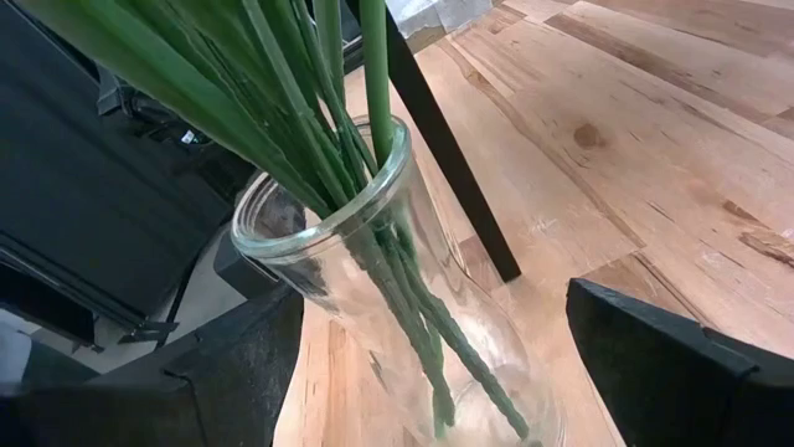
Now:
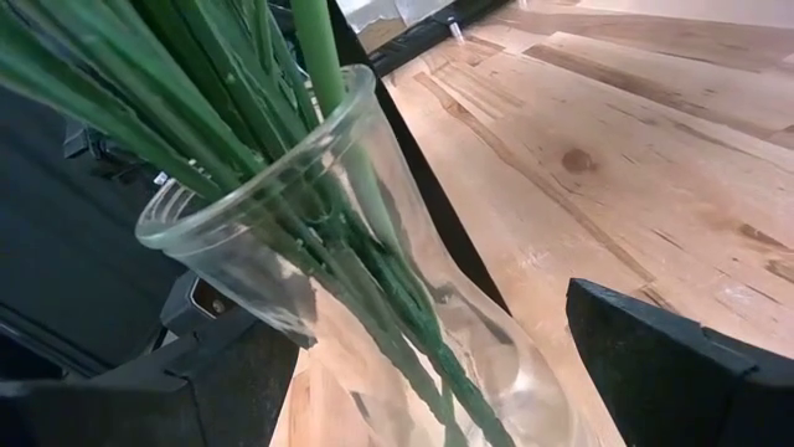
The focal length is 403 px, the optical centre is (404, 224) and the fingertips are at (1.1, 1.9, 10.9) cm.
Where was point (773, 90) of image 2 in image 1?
[776, 75]
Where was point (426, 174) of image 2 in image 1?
[448, 141]
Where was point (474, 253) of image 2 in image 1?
[492, 220]
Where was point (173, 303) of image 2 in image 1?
[224, 255]
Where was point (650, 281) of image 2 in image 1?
[641, 247]
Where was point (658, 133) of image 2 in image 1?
[665, 113]
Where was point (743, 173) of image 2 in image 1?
[735, 154]
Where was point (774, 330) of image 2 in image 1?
[736, 289]
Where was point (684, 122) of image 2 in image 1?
[690, 103]
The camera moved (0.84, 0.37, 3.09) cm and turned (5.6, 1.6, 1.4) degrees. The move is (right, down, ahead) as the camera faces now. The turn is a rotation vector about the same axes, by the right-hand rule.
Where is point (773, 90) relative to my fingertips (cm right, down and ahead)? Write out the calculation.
Same point in image 1: (776, 75)
Lens distortion: small
Without the rotation = (776, 75) rotated by (-5.6, -1.6, -1.4) degrees = (742, 113)
Disparity in x = 742 - 773 = -31 px
Pixels from centre = 742 - 404 = 338 px
Depth = (focal length * move right - pixels from centre * move ahead) / disparity = (403 * 0.84 - 338 * 3.09) / (-31) = (338.52 - 1044.42) / (-31) = -705.9 / (-31) = 22.8 cm
Right of the camera ~ 21.2 cm
Down from the camera ~ -7.7 cm
From the fingertips = (right, down, depth) - fingertips = (21.2, -7.7, 22.8) - (1.1, 1.9, 10.9) = (20.1, -9.6, 11.9) cm
Between the fingers? no
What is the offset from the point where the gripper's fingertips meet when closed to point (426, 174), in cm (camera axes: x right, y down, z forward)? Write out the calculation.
Same point in image 1: (448, 141)
Lens distortion: small
Without the rotation = (448, 141) rotated by (-5.6, -1.6, -1.4) degrees = (435, 181)
Disparity in x = 435 - 426 = 9 px, too small to triangulate
Depth ~ 14.6 cm
Right of the camera = (x - centre x) * depth / focal length = (426 - 404) * 14.6 / 403 = 0.8 cm
Down from the camera = (y - centre y) * depth / focal length = (174 - 224) * 14.6 / 403 = -1.8 cm
From the fingertips = (right, down, depth) - fingertips = (0.8, -1.8, 14.6) - (1.1, 1.9, 10.9) = (-0.3, -3.7, 3.7) cm
Between the fingers? no
